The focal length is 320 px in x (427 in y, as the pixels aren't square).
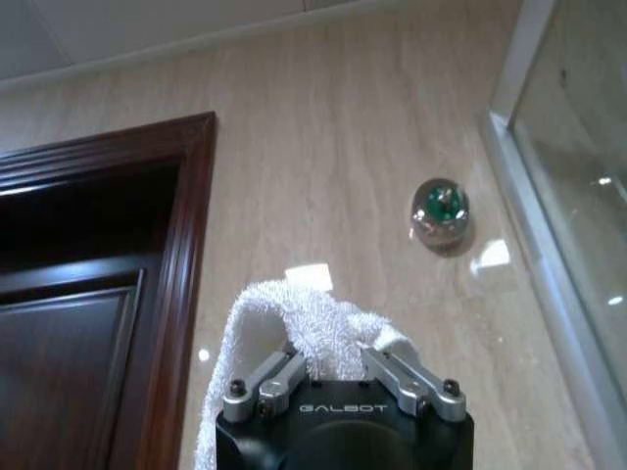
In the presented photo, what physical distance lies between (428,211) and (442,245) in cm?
4.6

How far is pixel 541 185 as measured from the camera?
45.5 centimetres

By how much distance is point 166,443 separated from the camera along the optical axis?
42.3 centimetres

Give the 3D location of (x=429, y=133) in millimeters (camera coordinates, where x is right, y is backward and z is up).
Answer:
(200, -573, 143)

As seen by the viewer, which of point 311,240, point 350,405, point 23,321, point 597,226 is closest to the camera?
point 350,405

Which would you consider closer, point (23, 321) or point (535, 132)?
point (535, 132)

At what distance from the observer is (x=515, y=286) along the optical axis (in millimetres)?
447

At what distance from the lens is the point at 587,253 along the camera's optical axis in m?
0.395

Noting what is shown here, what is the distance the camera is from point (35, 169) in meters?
0.645

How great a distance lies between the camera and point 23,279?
2.247 ft

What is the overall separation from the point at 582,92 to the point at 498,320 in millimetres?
235

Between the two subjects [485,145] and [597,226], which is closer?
[597,226]

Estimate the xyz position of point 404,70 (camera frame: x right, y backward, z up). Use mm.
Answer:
(173, -643, 255)

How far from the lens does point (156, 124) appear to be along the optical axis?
64.9 centimetres

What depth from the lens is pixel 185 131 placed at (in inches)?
24.82

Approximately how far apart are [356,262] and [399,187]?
12.8 centimetres

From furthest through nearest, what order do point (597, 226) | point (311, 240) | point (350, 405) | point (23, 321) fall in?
point (23, 321) → point (311, 240) → point (597, 226) → point (350, 405)

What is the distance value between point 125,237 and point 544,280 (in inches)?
30.02

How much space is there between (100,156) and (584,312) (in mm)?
825

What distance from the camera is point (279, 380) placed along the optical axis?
13.1cm

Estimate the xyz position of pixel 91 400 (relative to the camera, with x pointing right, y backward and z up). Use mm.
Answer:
(-411, -570, -220)

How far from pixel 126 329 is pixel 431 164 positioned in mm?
613

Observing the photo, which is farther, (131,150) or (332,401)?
(131,150)
